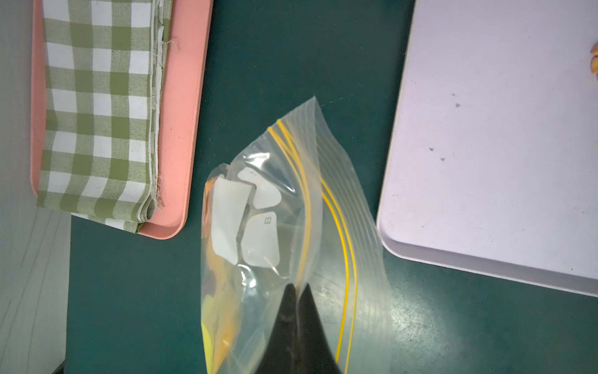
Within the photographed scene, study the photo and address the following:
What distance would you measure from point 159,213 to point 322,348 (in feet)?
0.88

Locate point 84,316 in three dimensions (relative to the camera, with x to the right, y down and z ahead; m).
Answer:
(-0.303, 0.183, 0.300)

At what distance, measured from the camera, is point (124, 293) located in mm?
286

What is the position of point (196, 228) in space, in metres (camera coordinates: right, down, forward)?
(-0.124, 0.057, 0.261)

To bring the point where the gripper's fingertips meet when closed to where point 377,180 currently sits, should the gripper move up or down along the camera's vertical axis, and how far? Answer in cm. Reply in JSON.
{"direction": "up", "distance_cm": 5.1}

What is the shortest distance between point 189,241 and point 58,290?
0.748ft

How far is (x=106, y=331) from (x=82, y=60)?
33.8 centimetres

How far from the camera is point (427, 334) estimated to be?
234 mm

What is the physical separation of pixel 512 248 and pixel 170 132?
388 millimetres

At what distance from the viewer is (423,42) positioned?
0.20m

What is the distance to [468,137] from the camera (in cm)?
20.7

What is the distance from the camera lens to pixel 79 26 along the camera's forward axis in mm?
243

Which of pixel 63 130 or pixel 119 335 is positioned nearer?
pixel 63 130

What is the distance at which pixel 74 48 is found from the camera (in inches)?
9.71

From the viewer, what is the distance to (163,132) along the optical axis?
0.824 feet

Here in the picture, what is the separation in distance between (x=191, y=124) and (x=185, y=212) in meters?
0.10

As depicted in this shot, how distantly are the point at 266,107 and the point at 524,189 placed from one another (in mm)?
272

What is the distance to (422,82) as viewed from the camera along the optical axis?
20.8cm

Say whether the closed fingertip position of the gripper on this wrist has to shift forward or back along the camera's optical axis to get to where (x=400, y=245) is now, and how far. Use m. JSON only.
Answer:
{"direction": "forward", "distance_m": 0.131}

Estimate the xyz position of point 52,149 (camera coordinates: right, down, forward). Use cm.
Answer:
(-30.4, -3.5, 26.1)

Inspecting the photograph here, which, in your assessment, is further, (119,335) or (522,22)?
(119,335)

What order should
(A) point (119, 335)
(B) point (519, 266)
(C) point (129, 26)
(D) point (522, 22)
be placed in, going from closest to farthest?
(D) point (522, 22), (B) point (519, 266), (C) point (129, 26), (A) point (119, 335)

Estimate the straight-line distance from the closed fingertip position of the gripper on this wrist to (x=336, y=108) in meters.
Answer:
0.18

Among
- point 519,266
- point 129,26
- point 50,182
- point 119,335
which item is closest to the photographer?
point 519,266

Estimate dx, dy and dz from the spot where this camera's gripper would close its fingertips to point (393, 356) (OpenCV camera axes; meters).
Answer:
(0.113, 0.139, 0.146)

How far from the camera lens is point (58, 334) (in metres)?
0.31

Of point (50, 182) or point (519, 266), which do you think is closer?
point (519, 266)
